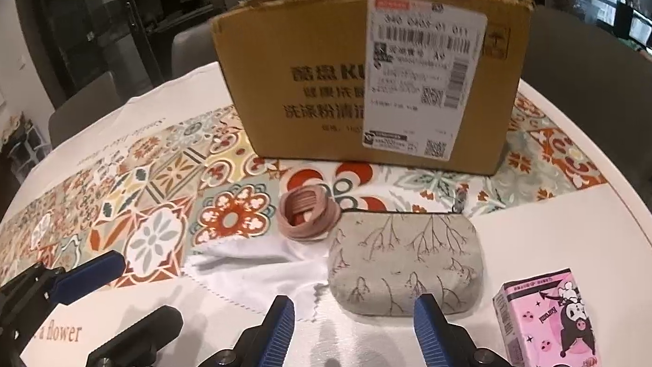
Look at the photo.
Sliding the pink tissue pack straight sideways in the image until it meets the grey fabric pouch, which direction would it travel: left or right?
Left
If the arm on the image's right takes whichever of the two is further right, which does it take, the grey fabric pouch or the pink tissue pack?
The pink tissue pack
